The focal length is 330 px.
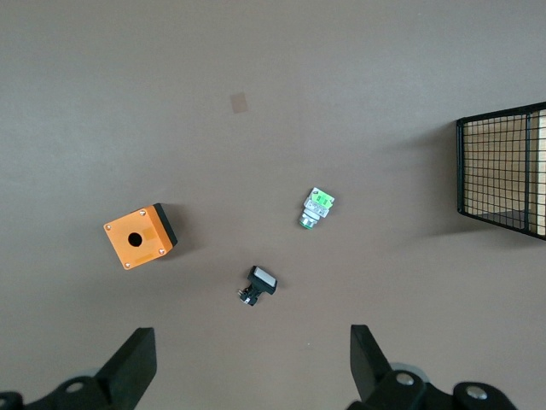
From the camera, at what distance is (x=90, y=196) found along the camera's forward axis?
545 millimetres

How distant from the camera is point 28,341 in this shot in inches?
23.11

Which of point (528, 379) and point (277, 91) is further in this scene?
point (528, 379)

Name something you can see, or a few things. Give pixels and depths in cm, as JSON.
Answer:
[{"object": "green push button", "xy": [316, 207], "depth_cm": 52.4}]

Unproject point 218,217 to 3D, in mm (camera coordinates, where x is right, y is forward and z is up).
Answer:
(-95, 553, -14)

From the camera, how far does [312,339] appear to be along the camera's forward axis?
1.943 feet

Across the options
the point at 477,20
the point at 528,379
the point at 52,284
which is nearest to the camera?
the point at 477,20

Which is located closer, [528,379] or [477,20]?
[477,20]

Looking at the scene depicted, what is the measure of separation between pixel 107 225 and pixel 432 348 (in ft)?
1.94

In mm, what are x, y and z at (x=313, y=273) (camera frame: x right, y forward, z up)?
(65, 571, -112)

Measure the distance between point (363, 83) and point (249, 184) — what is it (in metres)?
0.24

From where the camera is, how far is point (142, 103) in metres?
0.52

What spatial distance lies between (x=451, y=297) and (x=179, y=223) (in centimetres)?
49.2

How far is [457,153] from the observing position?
538 mm

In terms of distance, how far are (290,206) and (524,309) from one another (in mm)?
460

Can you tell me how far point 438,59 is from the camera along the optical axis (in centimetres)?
51.4

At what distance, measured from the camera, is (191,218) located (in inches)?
21.76

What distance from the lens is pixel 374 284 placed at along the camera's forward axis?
575mm
